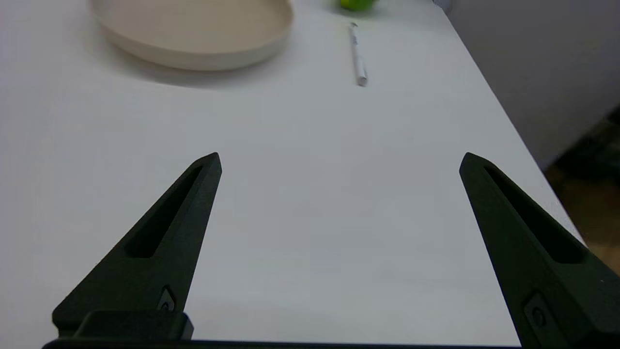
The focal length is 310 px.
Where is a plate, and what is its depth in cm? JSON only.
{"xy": [193, 36], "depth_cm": 34.3}
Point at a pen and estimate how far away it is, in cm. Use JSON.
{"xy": [358, 55], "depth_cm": 38.2}
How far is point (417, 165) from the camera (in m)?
0.279
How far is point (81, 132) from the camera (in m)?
0.237
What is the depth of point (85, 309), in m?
0.065
